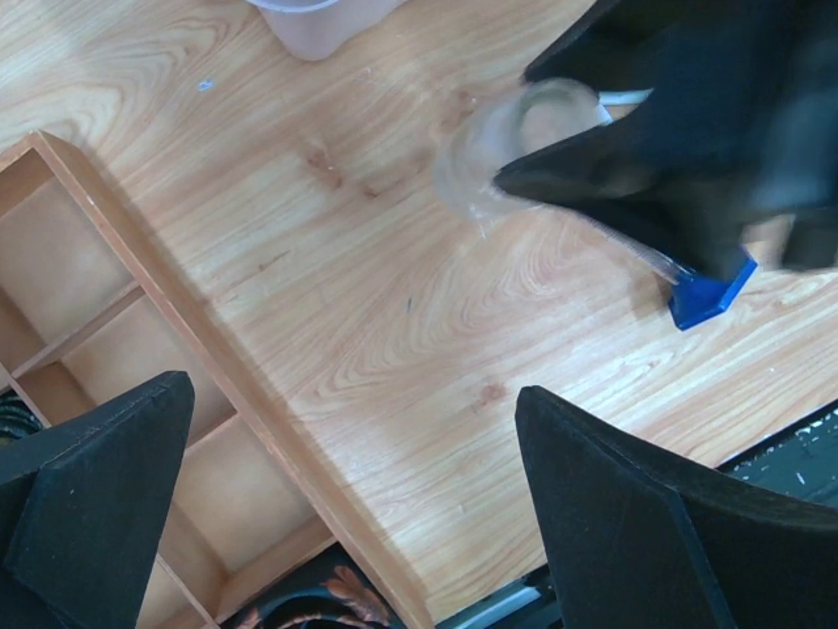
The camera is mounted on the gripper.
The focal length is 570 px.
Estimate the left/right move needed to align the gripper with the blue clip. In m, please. 0.187 m to the right
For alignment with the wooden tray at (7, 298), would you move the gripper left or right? left
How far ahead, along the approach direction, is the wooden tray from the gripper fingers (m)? 0.131 m
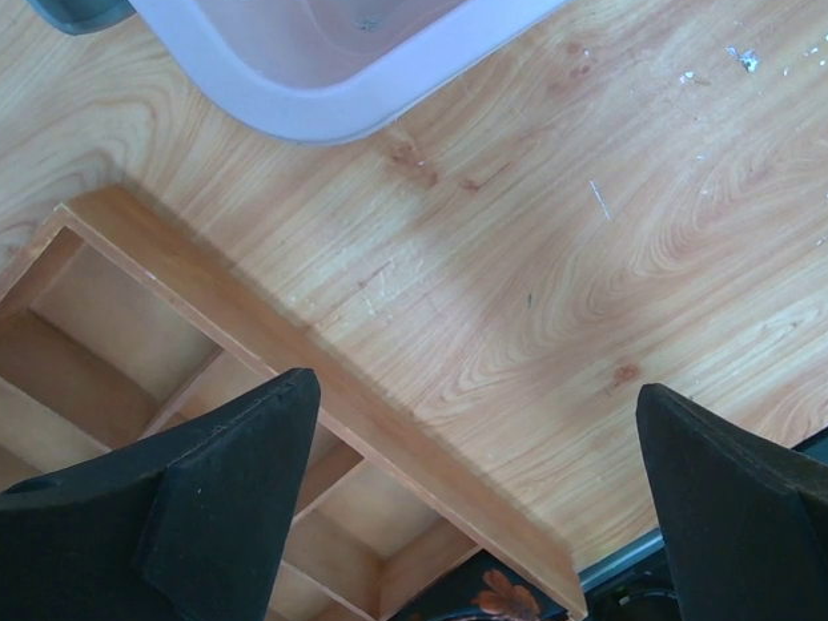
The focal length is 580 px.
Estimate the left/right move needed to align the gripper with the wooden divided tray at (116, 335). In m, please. 0.190 m to the left
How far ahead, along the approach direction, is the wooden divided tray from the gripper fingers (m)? 0.099 m
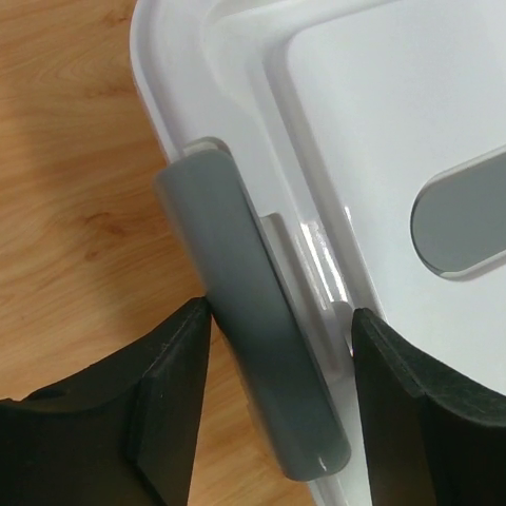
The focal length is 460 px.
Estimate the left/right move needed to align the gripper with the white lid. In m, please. 0.022 m to the right
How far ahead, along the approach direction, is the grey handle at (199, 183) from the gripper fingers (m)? 0.017 m
